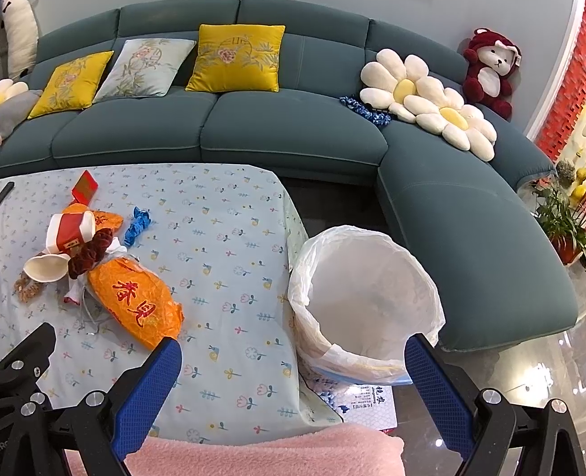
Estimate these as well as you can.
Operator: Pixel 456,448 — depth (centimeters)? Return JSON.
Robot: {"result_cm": 5.6}
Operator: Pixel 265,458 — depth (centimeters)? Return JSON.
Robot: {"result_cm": 20.8}
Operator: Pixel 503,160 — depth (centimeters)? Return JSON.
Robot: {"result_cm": 110.9}
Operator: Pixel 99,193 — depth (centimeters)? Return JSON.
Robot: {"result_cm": 51.1}
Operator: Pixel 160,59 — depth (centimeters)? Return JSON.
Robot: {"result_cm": 100.0}
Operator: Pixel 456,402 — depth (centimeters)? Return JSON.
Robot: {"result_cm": 6.4}
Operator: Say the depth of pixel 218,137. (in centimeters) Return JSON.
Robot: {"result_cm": 92.4}
